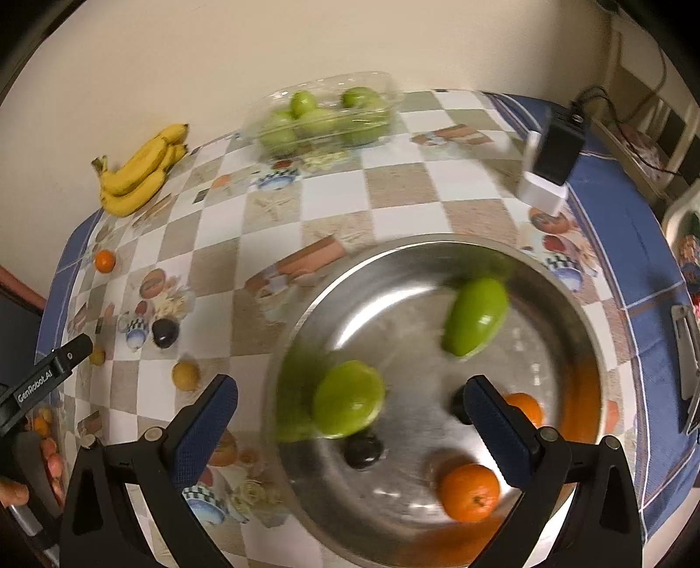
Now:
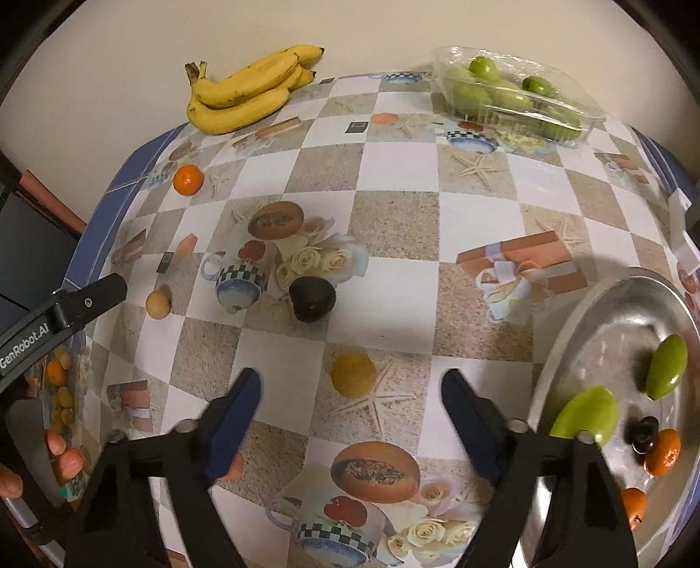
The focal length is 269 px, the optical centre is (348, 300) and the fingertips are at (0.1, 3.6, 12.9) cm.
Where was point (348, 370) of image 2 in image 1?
[180, 376]
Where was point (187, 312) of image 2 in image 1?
[113, 357]
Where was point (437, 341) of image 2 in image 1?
[233, 347]
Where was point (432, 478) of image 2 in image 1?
[243, 446]
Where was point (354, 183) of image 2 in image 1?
[192, 245]
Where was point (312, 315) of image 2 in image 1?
[165, 343]
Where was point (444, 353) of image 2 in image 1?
[237, 354]
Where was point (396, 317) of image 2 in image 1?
[209, 335]
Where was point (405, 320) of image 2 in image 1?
[214, 336]
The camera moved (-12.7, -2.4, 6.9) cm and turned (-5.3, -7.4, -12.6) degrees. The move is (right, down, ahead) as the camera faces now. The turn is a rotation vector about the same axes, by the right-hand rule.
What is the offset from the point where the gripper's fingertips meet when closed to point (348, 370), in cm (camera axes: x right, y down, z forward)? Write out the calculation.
In image 1: (180, 376)
Lens distortion: too large to triangulate
Depth ~ 13.9 cm
Right of the camera = (x - centre x) * depth / focal length = (348 - 348) * 13.9 / 269 = 0.0 cm
Down from the camera = (y - centre y) * depth / focal length = (370 - 300) * 13.9 / 269 = 3.6 cm
Offset = (right, down, depth) - fingertips = (0.0, 3.6, 13.9) - (0.1, 3.6, 12.9) = (-0.1, 0.0, 1.0) cm
Between the fingers? maybe
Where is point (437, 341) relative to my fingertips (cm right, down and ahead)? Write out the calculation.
In image 1: (233, 347)
Lens distortion: too large to triangulate
Depth ~ 15.2 cm
Right of the camera ~ 5.3 cm
Down from the camera ~ 2.5 cm
Offset = (right, down, depth) - fingertips = (5.3, 2.5, 15.2) - (0.1, 3.6, 12.9) = (5.2, -1.1, 2.3) cm
Between the fingers? no
